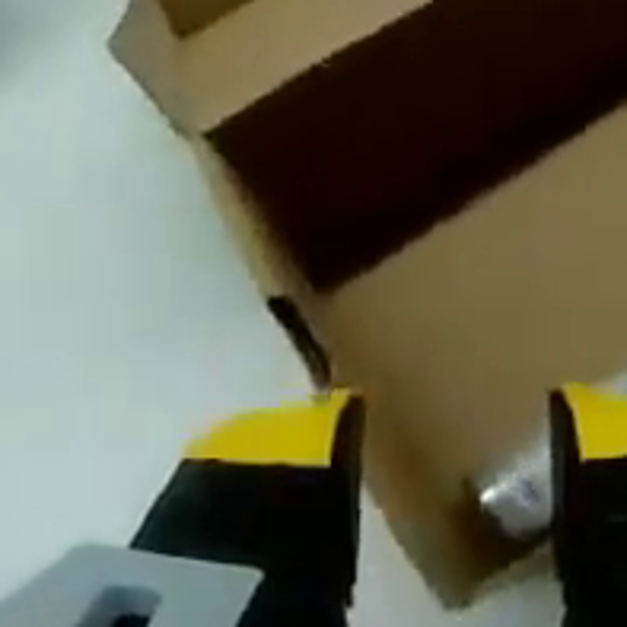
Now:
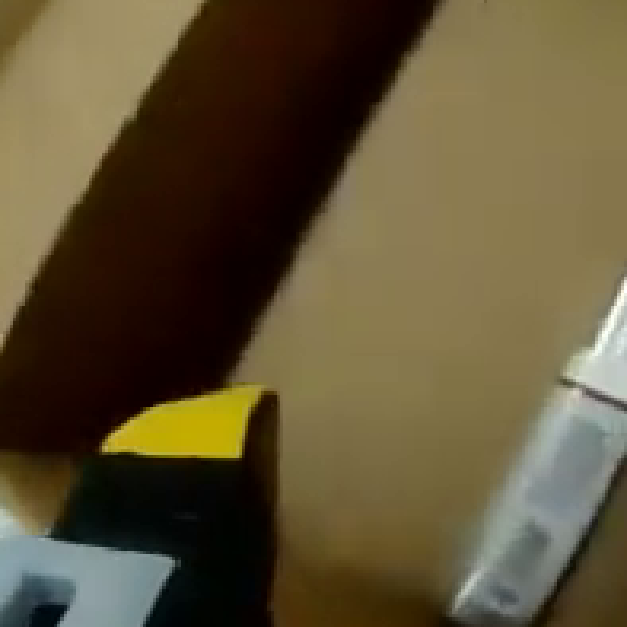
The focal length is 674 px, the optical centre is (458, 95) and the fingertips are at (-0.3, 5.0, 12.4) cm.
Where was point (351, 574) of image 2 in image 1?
[437, 439]
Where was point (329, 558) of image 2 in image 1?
[429, 420]
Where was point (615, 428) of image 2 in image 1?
out of view
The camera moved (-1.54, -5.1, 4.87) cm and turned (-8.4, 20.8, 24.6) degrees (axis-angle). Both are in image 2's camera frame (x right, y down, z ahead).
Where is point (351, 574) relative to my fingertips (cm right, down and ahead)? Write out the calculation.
Match in image 1: (437, 439)
Lens distortion: too large to triangulate
Depth by eye ≈ 17.0 cm
Right of the camera ≈ -3.3 cm
Down from the camera ≈ 15.0 cm
Offset = (right, down, depth) − fingertips = (-3.3, 15.0, 17.0) − (-0.3, 5.0, 12.4) = (-3.0, 10.0, 4.6) cm
Between the fingers? no
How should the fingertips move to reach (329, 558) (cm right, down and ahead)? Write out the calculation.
Match in image 1: (429, 420)
Lens distortion: too large to triangulate
Depth by eye ≈ 17.4 cm
Right of the camera ≈ -4.1 cm
Down from the camera ≈ 14.7 cm
Offset = (right, down, depth) − fingertips = (-4.1, 14.7, 17.4) − (-0.3, 5.0, 12.4) = (-3.8, 9.7, 5.0) cm
Between the fingers? no
